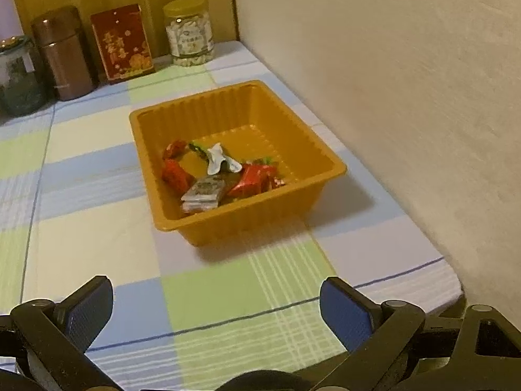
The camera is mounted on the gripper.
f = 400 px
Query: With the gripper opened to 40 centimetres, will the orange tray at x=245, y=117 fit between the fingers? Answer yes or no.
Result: yes
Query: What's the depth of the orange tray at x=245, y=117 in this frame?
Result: ~62.1 centimetres
